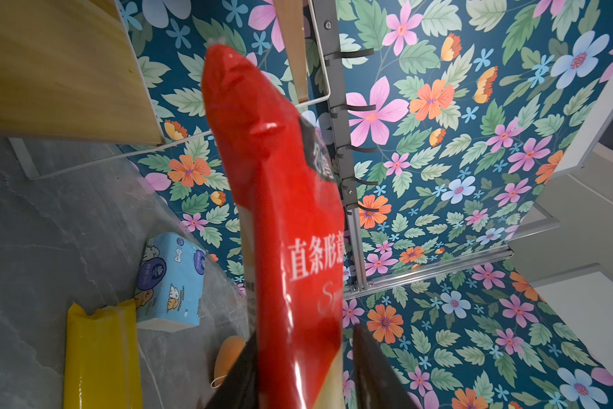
Prompt: From the jaws, how far left or right is the blue tissue pack? [cm] Round it.
Response: left by 23 cm

Prompt: Camera-to-blue tissue pack range? [cm] Round it.
Response: 37 cm

